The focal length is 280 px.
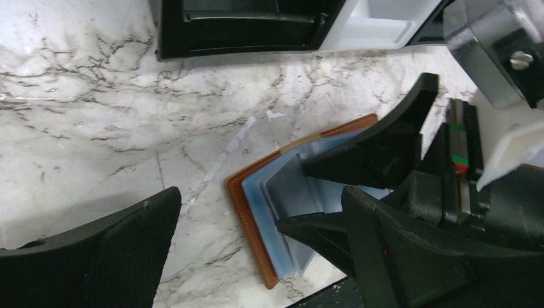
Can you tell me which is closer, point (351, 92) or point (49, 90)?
point (49, 90)

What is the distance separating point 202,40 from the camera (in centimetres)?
15.2

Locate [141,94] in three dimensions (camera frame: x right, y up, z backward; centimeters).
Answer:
(-8.3, 3.9, -17.2)

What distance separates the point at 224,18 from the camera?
150mm

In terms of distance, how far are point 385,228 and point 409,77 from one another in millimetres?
311

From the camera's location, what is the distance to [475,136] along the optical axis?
133 millimetres

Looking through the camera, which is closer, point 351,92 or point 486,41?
point 486,41

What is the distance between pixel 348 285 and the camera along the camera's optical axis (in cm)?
30.7

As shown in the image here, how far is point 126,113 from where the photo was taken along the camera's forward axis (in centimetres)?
16.8

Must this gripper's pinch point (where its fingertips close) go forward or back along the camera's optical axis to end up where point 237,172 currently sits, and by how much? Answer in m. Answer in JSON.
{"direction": "forward", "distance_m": 0.063}

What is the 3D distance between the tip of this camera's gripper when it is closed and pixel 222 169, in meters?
0.067

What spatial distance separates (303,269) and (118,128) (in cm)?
18.3

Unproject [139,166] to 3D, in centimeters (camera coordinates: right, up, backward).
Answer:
(-8.5, -0.6, -17.4)

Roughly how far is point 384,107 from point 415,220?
0.251 meters

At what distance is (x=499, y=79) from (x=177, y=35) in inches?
5.59

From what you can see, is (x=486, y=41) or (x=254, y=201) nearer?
(x=486, y=41)

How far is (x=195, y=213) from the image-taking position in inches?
7.80

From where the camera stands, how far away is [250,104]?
0.217m

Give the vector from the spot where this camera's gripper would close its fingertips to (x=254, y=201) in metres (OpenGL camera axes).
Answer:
(-0.008, -0.015, -0.065)

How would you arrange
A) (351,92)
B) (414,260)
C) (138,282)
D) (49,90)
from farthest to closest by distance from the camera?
(351,92)
(49,90)
(138,282)
(414,260)

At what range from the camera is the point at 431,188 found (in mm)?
116

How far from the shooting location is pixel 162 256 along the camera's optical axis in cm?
12.4

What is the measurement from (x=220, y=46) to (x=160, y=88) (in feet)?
0.161

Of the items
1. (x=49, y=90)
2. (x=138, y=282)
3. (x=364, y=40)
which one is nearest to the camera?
(x=138, y=282)

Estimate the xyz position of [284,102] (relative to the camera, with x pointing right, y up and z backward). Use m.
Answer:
(0.008, 0.047, -0.236)

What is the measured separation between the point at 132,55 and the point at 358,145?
16.2cm

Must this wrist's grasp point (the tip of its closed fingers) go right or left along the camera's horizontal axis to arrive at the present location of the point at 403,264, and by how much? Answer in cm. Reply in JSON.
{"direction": "right", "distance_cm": 4.6}
